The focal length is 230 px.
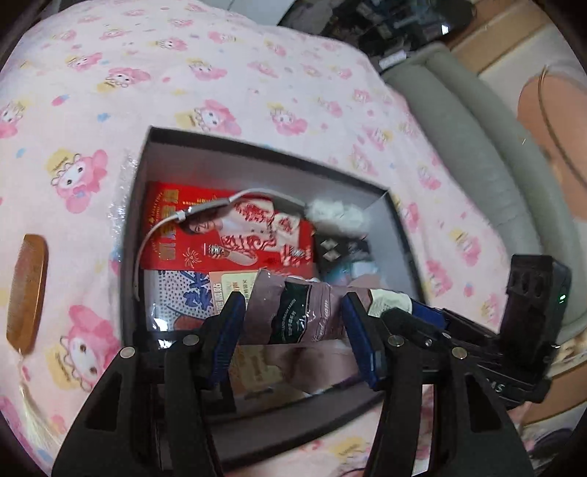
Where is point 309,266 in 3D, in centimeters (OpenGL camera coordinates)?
(1.9, -2.8, -24.4)

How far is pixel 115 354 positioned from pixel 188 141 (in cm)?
19.3

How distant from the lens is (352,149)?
0.460m

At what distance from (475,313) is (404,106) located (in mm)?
843

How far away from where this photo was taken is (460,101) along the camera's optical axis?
681 mm

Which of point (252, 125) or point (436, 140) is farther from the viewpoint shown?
point (436, 140)

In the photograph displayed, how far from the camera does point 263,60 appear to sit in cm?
45.6

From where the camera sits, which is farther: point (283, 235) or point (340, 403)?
point (283, 235)

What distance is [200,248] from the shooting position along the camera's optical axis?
18.8 centimetres

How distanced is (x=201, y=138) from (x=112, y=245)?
132mm

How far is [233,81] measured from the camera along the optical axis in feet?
1.157

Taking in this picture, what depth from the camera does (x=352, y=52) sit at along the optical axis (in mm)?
708

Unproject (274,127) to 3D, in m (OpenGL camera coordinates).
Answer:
(-0.029, 0.196, -0.360)

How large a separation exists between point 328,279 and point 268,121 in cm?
28.8

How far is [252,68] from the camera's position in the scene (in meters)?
0.410

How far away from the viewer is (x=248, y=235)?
0.219m

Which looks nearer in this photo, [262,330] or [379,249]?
[262,330]

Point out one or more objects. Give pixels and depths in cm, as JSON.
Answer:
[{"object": "open black box", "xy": [400, 235], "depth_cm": 27.0}]
